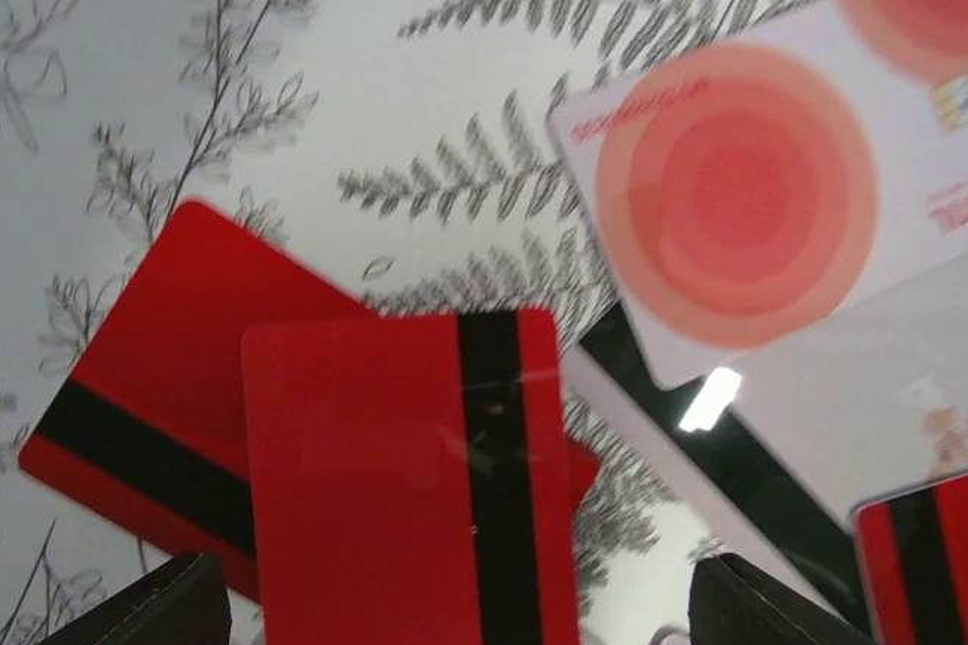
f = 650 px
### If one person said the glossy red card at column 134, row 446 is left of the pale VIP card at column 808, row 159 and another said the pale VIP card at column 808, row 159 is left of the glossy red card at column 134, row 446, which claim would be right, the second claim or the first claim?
the first claim

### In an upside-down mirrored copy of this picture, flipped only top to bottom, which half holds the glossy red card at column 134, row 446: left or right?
left

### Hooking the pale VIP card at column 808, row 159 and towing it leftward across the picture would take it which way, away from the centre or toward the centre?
toward the centre

